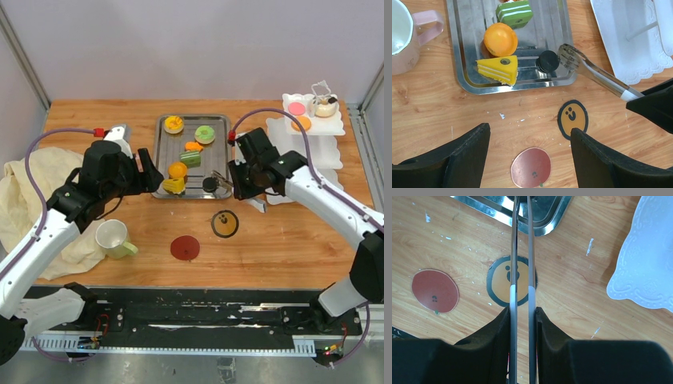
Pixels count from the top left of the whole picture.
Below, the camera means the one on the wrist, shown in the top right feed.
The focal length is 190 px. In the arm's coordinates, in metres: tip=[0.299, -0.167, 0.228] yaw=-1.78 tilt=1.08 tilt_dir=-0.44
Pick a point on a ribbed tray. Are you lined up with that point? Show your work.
Ribbed tray: at (469, 53)
Where the gripper would land if lowered vertically: (485, 133)
Error right in the image ≈ -0.039 m
Error up in the image ≈ 0.144 m
Image right, in the arm's axes = (cos(yaw), sin(yaw)) = (cos(-1.78), sin(-1.78)) = (-0.208, -0.978)
Image up, in the arm's axes = (-sin(yaw), cos(yaw)) = (0.978, -0.208)
Move = error right × image right + error up × image up = -0.039 × (-0.208, -0.978) + 0.144 × (0.978, -0.208) = (0.149, 0.008) m
New position = tip + move = (0.299, -0.167) + (0.149, 0.008) = (0.448, -0.159) m
Distance to move = √(0.149² + 0.008²) = 0.149 m
Lined up (within 0.02 m)? 0.149 ≥ 0.02, so no
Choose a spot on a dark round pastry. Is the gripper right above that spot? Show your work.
Dark round pastry: at (547, 61)
Where the gripper would land if lowered vertically: (485, 133)
Error right in the image ≈ 0.117 m
Error up in the image ≈ 0.153 m
Image right, in the arm's axes = (cos(yaw), sin(yaw)) = (cos(-1.78), sin(-1.78)) = (-0.208, -0.978)
Image up, in the arm's axes = (-sin(yaw), cos(yaw)) = (0.978, -0.208)
Move = error right × image right + error up × image up = 0.117 × (-0.208, -0.978) + 0.153 × (0.978, -0.208) = (0.125, -0.146) m
New position = tip + move = (0.299, -0.167) + (0.125, -0.146) = (0.424, -0.313) m
Distance to move = √(0.125² + (-0.146)²) = 0.192 m
Lined up (within 0.02 m)? 0.192 ≥ 0.02, so no
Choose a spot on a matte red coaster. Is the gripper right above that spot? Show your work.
Matte red coaster: at (531, 167)
Where the gripper would land if lowered vertically: (485, 133)
Error right in the image ≈ 0.096 m
Error up in the image ≈ -0.067 m
Image right, in the arm's axes = (cos(yaw), sin(yaw)) = (cos(-1.78), sin(-1.78)) = (-0.208, -0.978)
Image up, in the arm's axes = (-sin(yaw), cos(yaw)) = (0.978, -0.208)
Move = error right × image right + error up × image up = 0.096 × (-0.208, -0.978) + (-0.067) × (0.978, -0.208) = (-0.085, -0.080) m
New position = tip + move = (0.299, -0.167) + (-0.085, -0.080) = (0.214, -0.247) m
Distance to move = √((-0.085)² + (-0.080)²) = 0.117 m
Lined up (within 0.02 m)? 0.117 ≥ 0.02, so no
